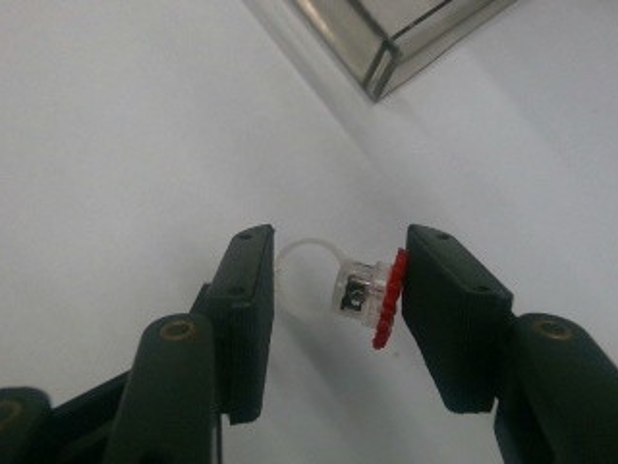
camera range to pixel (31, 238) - 5.0 in
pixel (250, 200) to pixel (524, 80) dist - 4.5 in
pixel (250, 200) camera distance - 5.5 in
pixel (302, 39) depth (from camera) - 6.0 in
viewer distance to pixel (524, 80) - 6.4 in
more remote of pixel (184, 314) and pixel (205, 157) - pixel (205, 157)
